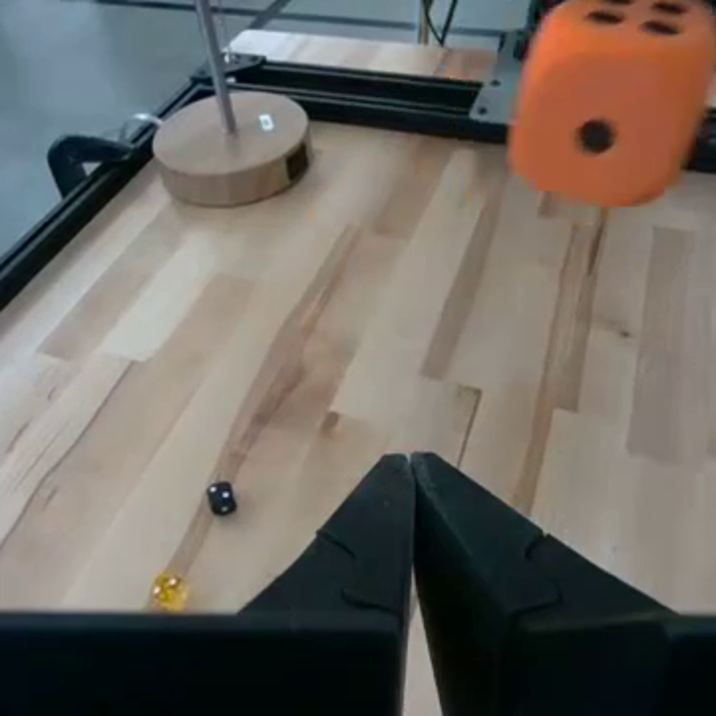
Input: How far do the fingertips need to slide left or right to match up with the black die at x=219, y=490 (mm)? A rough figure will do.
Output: left 84
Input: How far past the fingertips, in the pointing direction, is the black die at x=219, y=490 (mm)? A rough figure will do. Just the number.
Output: 216
